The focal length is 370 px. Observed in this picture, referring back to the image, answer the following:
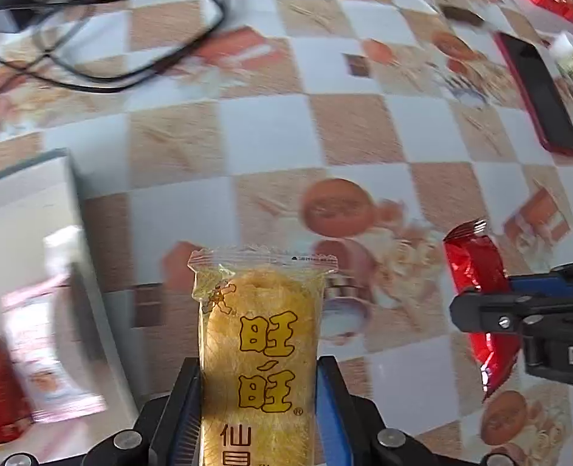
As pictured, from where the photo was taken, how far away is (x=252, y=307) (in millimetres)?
110

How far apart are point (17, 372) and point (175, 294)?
109mm

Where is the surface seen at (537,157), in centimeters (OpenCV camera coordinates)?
(25.3, -8.3, 31.0)

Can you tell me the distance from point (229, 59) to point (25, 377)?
0.873ft

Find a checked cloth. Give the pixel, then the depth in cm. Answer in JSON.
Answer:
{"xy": [328, 127], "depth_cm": 26.7}

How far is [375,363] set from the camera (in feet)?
0.726

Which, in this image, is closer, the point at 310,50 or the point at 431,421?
the point at 431,421

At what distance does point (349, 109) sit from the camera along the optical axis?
0.276 m

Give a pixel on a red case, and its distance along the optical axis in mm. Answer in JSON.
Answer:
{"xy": [541, 90], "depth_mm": 335}

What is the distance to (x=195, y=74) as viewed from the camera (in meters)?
0.263

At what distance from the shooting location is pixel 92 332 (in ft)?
0.629

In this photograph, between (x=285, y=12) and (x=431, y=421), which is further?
(x=285, y=12)

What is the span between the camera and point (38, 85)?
239 millimetres

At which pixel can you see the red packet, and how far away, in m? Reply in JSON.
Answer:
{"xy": [474, 267], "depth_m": 0.144}

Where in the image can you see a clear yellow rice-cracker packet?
[256, 377]

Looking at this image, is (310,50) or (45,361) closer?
(45,361)

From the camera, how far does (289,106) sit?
0.875 ft

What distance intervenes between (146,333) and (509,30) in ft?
1.743

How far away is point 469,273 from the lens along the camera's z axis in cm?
14.5

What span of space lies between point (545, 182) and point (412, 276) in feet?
0.648

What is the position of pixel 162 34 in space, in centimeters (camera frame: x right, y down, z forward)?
(-10.0, -17.0, 27.1)
